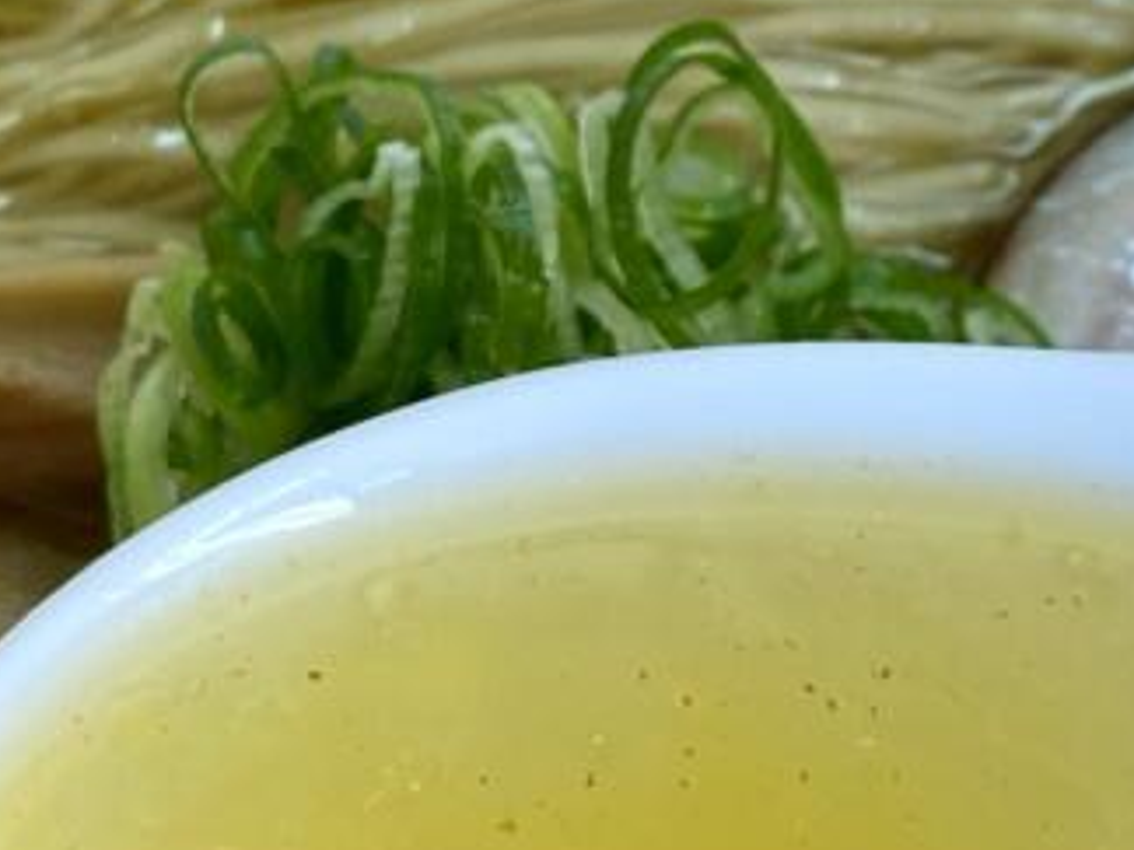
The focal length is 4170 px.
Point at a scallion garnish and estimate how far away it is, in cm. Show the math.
Pixel: (484, 253)
Endpoints: (127, 316), (1002, 295)
Size in pixels = sqrt((1002 - 127)^2 + (316 - 295)^2) = 875 px
Physical size ≈ 5.3 cm
Distance = focal length * physical size / size in pixels = 4170 * 5.3 / 875 = 25.3 cm
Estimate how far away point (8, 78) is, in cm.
29.4
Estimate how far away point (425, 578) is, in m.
0.24
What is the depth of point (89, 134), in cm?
29.3
